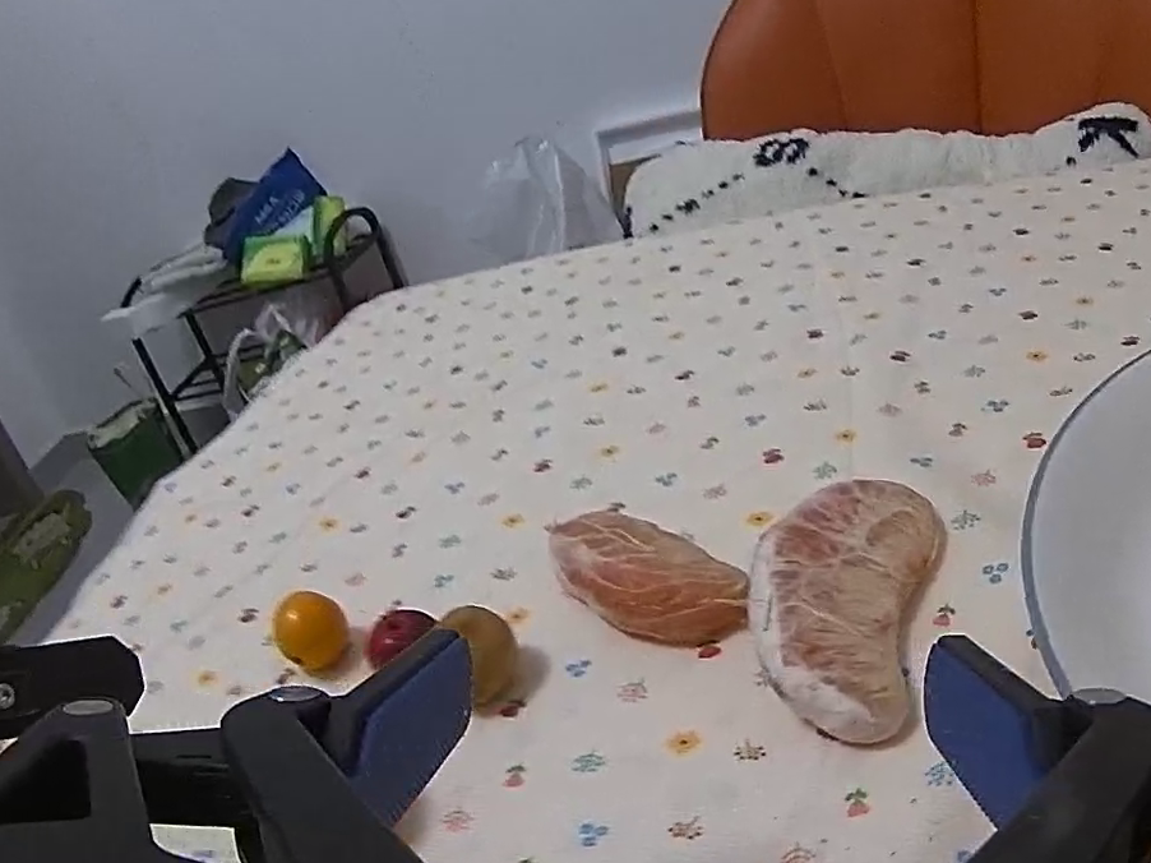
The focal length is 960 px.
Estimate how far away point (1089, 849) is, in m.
0.07
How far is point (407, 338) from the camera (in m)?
0.51
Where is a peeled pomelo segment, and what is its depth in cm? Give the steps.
Position in the image: (849, 558)
Endpoints: (750, 587), (904, 619)
Span in the image = √((904 - 750)² + (619 - 587)²) = 157 px
Real span ≈ 4.1 cm
Depth = focal length × real span / span in the image = 960 × 4.1 / 157 = 25.1 cm
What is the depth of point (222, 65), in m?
1.74
